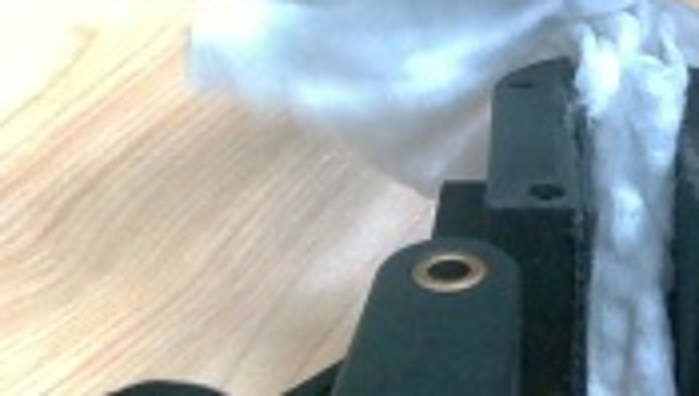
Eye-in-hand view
From the camera, how far is the spot at pixel 249,366 (centimeters)? -> About 16.9 cm from the camera.
I want to know how far the white wet wipe at 621,126 is from the camera. Give it in centimeters. -> Its depth is about 9.0 cm.
Please report the distance between the lens and the spot at pixel 629,110. Give it in centimeters. -> 9.0 cm or so.
How far is the spot at pixel 149,174 from me, looking through this camera (centimeters)? -> Roughly 20.0 cm.
